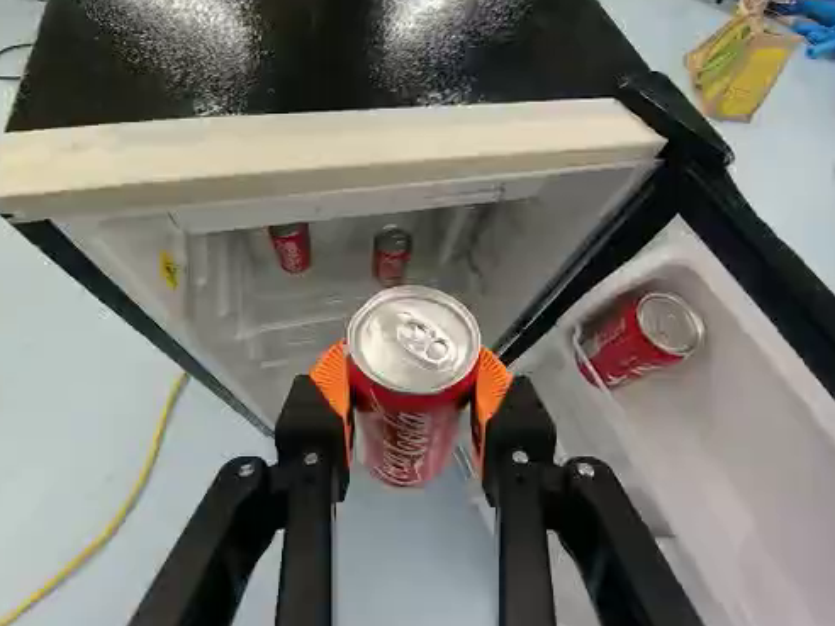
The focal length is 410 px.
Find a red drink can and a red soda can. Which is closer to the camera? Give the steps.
Red drink can: pixel (414, 336), depth ~ 17.3 cm
Red soda can: pixel (652, 331), depth ~ 31.6 cm
Comparison: 17.3 < 31.6
Answer: red drink can
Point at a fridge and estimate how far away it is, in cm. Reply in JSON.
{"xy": [776, 463], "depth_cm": 30.2}
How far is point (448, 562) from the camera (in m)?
0.84
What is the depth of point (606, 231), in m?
0.39
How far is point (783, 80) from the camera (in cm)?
202.6
